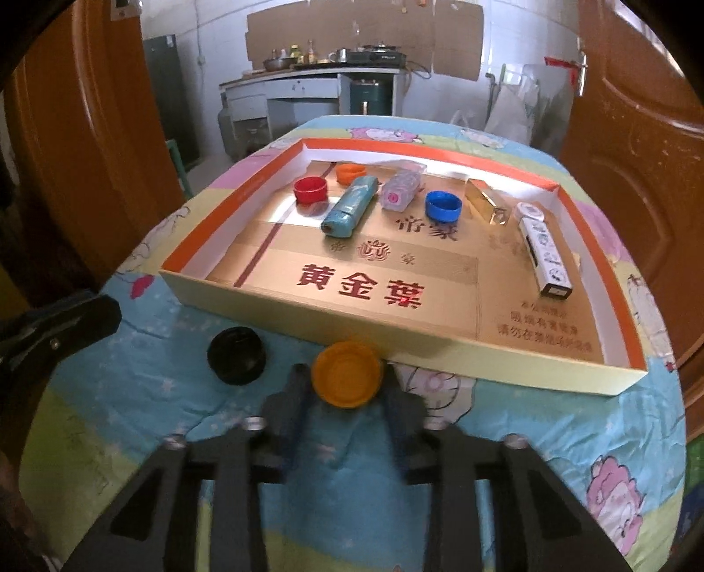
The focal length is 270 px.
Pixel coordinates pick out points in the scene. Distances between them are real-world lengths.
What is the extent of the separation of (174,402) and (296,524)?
88mm

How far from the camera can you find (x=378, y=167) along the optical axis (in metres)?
0.27

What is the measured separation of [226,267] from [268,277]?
37 millimetres

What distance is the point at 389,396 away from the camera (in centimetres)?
9.8

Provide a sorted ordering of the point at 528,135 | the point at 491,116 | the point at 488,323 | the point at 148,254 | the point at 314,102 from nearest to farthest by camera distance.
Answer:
1. the point at 488,323
2. the point at 148,254
3. the point at 528,135
4. the point at 491,116
5. the point at 314,102

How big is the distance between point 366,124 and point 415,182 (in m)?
0.32

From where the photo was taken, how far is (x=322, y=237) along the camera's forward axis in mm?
191

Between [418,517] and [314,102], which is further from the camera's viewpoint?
[314,102]

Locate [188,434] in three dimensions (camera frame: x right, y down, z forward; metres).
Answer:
(-0.080, 0.067, 0.108)

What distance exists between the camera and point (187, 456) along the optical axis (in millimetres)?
60

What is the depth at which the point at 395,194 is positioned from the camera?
19.9 cm

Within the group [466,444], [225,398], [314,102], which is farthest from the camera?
[314,102]

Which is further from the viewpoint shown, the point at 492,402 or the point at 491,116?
the point at 491,116

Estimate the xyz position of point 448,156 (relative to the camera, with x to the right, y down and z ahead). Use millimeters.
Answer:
(106, -152, 242)

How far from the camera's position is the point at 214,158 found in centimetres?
219.7

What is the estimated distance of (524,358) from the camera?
98 mm

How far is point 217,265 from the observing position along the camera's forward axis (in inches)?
7.12

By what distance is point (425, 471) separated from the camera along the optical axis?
0.07 m

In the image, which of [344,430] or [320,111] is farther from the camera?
[320,111]

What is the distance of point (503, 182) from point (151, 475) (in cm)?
33.8

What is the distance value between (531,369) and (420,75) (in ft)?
6.66

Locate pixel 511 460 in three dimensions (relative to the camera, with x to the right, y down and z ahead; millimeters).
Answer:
(46, 45, 57)

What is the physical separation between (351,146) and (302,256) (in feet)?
0.55
